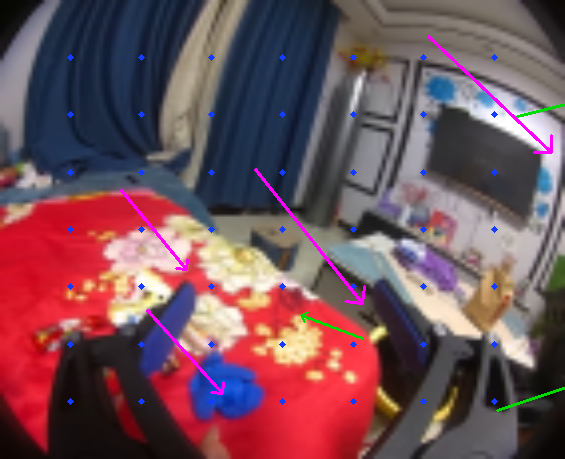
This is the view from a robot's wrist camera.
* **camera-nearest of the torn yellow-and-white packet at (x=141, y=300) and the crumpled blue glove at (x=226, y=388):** the crumpled blue glove
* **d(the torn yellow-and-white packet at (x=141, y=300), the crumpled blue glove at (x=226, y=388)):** 6.0 inches
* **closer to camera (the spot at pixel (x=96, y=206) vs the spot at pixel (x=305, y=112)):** the spot at pixel (x=96, y=206)
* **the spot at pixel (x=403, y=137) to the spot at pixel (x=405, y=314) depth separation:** 74.2 inches
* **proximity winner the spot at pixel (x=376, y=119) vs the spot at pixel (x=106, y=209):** the spot at pixel (x=106, y=209)
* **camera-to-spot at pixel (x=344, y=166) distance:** 88.5 inches
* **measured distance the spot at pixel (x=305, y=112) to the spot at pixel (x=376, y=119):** 34.4 inches
